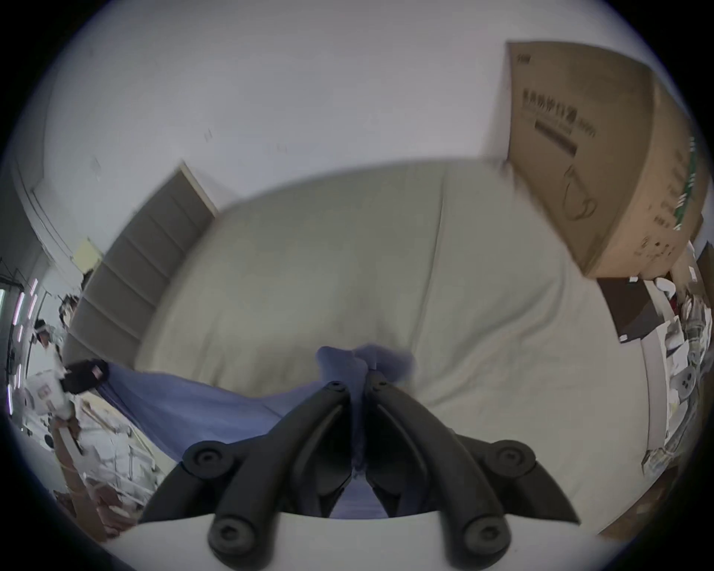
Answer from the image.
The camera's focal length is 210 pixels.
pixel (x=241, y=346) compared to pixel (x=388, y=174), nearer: pixel (x=241, y=346)
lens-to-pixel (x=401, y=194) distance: 605 millimetres
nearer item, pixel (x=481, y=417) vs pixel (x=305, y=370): pixel (x=481, y=417)
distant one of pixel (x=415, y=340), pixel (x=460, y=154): pixel (x=460, y=154)
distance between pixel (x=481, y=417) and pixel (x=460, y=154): 886 millimetres
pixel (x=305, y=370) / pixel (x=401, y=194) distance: 553 millimetres
